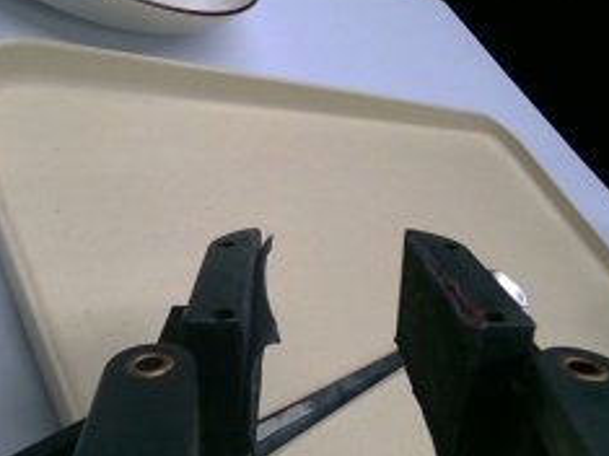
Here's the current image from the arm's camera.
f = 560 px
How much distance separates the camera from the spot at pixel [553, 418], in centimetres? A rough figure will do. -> About 6 cm
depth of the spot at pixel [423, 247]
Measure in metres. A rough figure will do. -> About 0.10 m
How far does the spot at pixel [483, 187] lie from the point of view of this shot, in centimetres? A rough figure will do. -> About 37 cm
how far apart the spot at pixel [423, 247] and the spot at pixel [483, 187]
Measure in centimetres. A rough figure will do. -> About 29 cm
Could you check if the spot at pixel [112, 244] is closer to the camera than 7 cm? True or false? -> False
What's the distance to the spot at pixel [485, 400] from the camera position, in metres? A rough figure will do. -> About 0.08 m
